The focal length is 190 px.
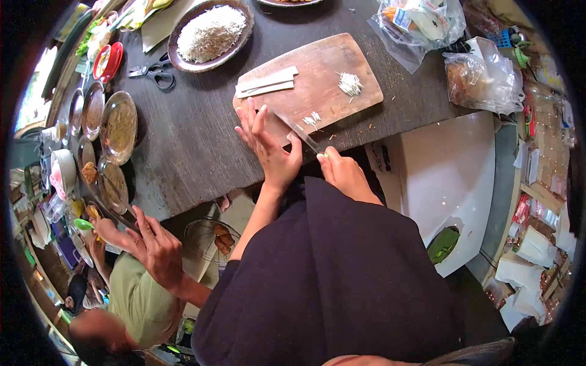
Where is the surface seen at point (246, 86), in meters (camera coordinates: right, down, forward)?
(-0.089, -0.188, 0.294)

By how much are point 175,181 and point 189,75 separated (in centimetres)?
24.0

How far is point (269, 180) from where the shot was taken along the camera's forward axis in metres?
0.333

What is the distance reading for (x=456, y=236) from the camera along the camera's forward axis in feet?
1.788

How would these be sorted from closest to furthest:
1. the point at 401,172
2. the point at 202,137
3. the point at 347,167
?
the point at 347,167 → the point at 202,137 → the point at 401,172

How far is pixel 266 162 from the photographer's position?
1.037 ft

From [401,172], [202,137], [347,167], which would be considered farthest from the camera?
[401,172]

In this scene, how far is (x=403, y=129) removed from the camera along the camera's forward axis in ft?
1.120

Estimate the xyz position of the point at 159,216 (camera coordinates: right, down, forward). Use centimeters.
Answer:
(-36.8, 7.0, 40.5)

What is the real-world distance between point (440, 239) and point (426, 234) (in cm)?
8.9

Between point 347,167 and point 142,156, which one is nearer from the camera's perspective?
point 347,167

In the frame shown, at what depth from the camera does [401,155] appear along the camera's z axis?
1.588 feet

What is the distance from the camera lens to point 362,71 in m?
0.285

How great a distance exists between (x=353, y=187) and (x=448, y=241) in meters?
0.619

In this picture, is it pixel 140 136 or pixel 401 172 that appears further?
pixel 401 172

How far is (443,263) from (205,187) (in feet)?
3.513

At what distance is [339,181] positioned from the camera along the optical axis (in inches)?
12.04

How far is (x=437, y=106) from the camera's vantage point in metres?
0.314

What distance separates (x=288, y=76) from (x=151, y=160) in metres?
0.370

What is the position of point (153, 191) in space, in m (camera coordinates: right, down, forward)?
(-0.368, 0.004, 0.381)

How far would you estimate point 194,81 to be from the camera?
0.966 ft

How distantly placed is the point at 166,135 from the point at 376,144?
654mm
